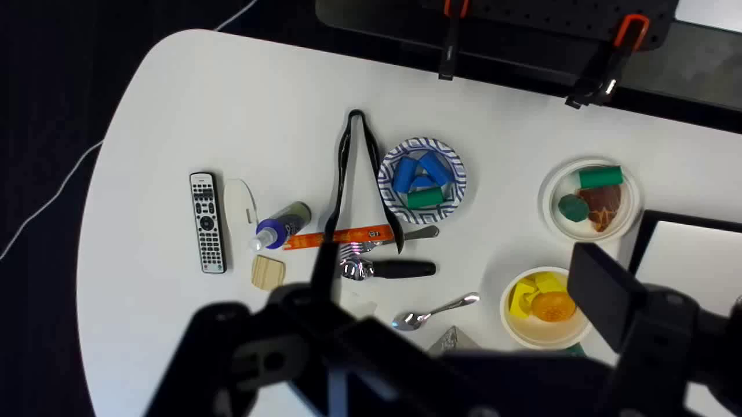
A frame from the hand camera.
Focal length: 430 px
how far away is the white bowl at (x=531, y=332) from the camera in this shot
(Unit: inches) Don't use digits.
thirty inches
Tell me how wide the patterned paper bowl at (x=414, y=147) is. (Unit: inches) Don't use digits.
six inches
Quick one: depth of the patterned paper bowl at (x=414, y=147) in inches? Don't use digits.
twenty-nine inches
